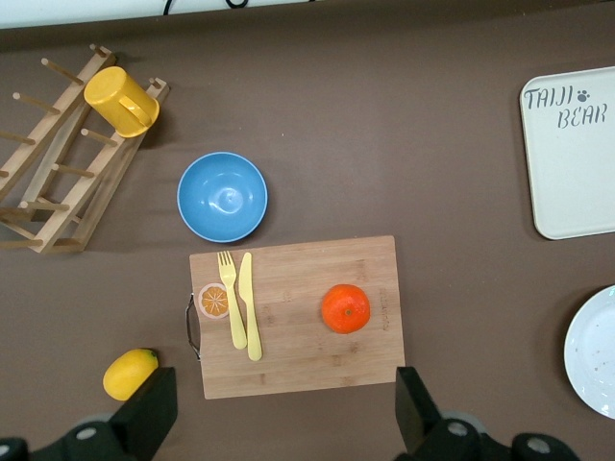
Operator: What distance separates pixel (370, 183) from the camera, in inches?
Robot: 23.9 in
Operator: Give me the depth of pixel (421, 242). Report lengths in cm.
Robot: 61.0 cm
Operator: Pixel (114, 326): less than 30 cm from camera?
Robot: no
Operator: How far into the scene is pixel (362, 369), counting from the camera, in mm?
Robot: 599 mm
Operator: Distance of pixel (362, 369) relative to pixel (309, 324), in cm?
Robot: 11.2 cm
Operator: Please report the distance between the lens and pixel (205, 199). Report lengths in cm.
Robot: 58.5 cm
